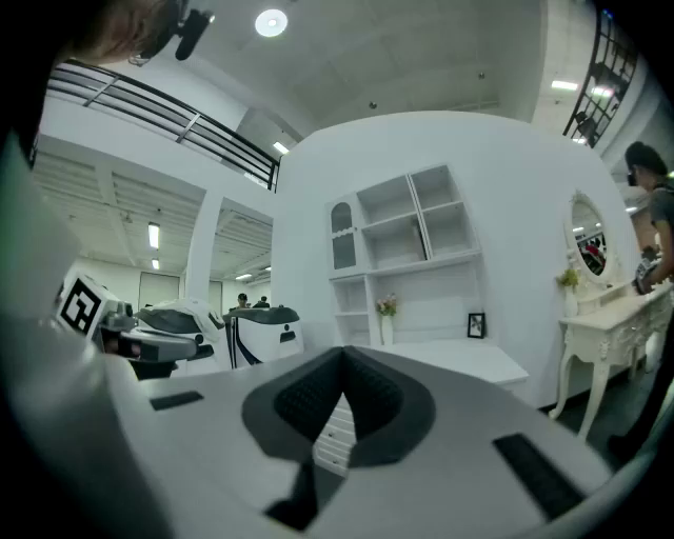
[INFO] greater camera distance (pixel (442, 191), pixel (202, 202)): Pixel (202, 202).
[INFO] pixel (303, 295) distance from lens: 5 feet.
[INFO] distance camera to pixel (278, 191): 7 feet.
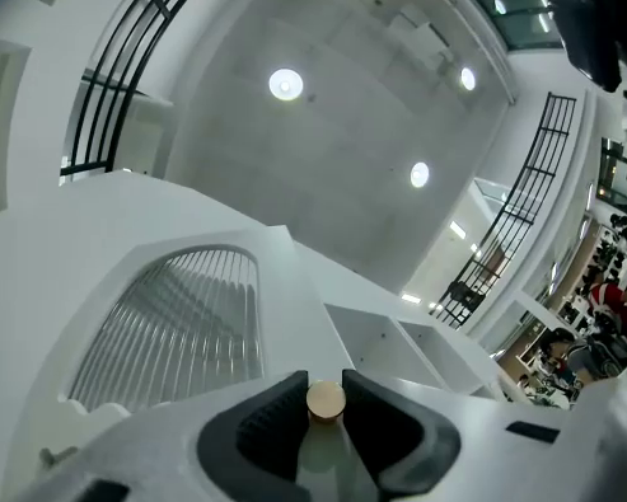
[INFO] greater camera distance (pixel (430, 294), pixel (220, 136)): Pixel (430, 294).
[INFO] pixel (215, 150) distance from lens: 13 feet.
[INFO] distance camera to pixel (375, 238): 18 feet.
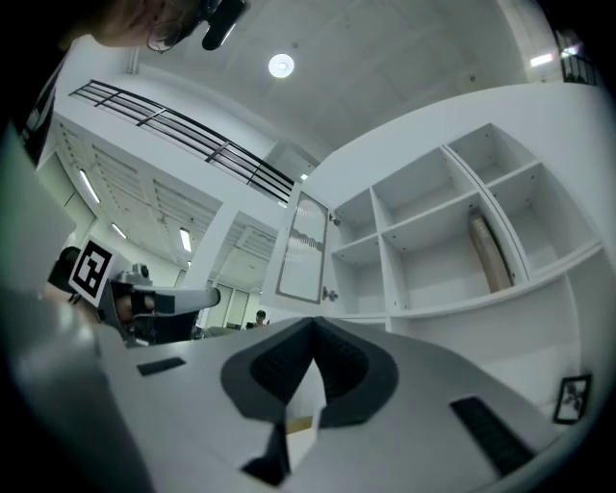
[INFO] greater camera distance (pixel (417, 310), pixel (401, 120)): Pixel (401, 120).
[INFO] pixel (391, 190) distance from lens: 2 feet.
[INFO] distance camera to pixel (289, 163): 14 feet.
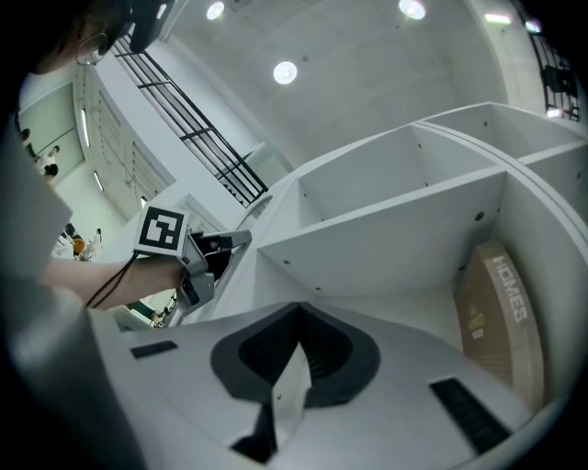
[INFO] greater camera distance (pixel (374, 141), pixel (309, 215)): Pixel (309, 215).
[INFO] pixel (235, 204) distance from lens: 6 feet.
[INFO] distance camera to pixel (341, 139): 13 feet.
